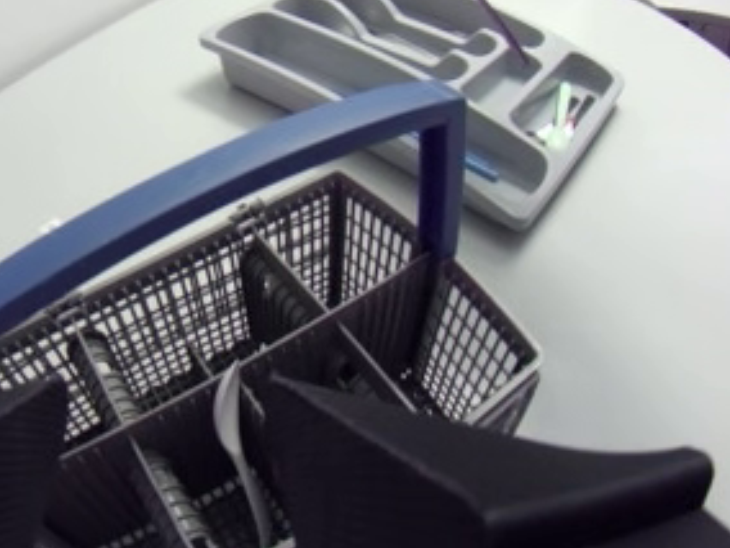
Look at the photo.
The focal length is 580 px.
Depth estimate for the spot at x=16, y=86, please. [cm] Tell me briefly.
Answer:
From where the picture was taken, the spot at x=16, y=86 is about 57.2 cm away.
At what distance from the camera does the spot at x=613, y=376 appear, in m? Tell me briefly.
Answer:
Looking through the camera, the spot at x=613, y=376 is about 0.372 m away.
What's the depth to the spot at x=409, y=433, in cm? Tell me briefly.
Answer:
Along the camera's viewing axis, the spot at x=409, y=433 is 7.4 cm out.
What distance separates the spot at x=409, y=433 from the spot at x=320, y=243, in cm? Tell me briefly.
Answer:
Between the spot at x=409, y=433 and the spot at x=320, y=243, the distance is 25.1 cm.
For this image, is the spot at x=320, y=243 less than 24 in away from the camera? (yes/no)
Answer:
Yes.
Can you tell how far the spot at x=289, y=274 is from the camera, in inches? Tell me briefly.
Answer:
Looking through the camera, the spot at x=289, y=274 is about 10.9 in away.
